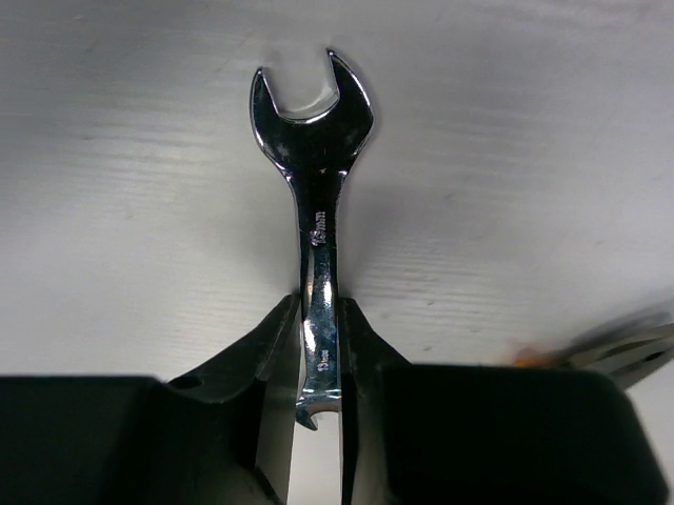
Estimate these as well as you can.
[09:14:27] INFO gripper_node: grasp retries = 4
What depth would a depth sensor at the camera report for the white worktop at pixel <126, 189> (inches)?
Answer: 4.9 inches
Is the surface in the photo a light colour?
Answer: Yes, the surface is a pale grey or white.
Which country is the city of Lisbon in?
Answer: Lisbon is in Portugal.
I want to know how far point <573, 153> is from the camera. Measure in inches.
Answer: 4.4 inches
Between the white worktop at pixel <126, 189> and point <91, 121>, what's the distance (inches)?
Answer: 0.8 inches
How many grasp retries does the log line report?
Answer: The log line reports 4 grasp retries.
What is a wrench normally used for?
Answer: Turning nuts and bolts
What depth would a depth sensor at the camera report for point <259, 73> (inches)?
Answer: 4.0 inches
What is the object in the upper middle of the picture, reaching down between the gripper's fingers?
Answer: It is a shiny metal open-ended wrench.
